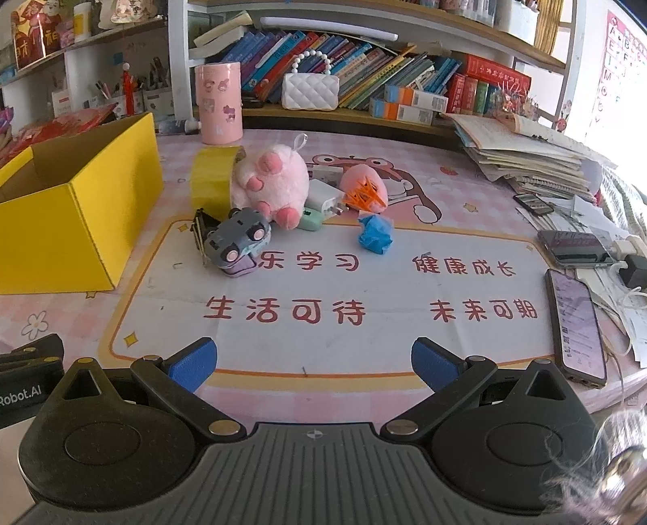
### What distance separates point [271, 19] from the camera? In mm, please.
Its depth is about 482 mm.

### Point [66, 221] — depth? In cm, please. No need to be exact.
19 cm from the camera.

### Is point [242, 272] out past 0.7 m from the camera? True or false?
False.

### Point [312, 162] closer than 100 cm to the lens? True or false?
True.

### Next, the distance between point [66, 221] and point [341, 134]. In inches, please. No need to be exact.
Around 23 in.

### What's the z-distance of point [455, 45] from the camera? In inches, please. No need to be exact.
25 in, roughly.

